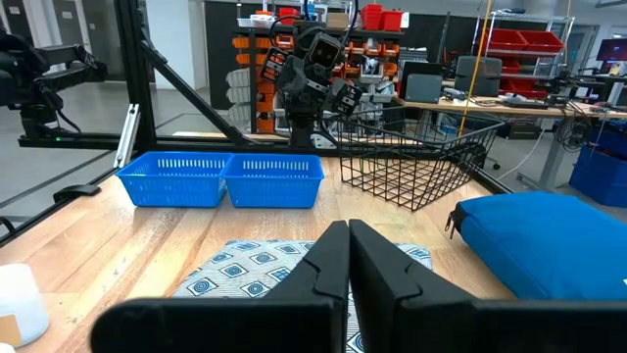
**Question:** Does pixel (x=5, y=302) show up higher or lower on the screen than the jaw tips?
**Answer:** lower

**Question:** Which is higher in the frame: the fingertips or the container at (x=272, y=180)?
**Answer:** the container at (x=272, y=180)

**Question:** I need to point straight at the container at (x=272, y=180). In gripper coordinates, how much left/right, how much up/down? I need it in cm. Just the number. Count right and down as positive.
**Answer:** -7.6, 11.5

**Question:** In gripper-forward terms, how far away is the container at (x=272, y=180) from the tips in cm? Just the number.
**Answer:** 34.3

